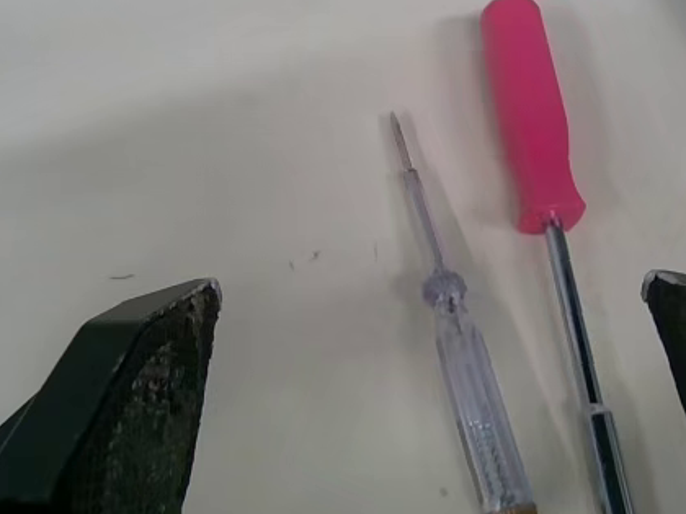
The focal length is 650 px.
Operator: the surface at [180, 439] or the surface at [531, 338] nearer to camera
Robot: the surface at [180, 439]
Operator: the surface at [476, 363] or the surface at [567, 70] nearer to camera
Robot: the surface at [476, 363]
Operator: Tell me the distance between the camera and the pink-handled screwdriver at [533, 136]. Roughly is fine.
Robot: 0.19 m
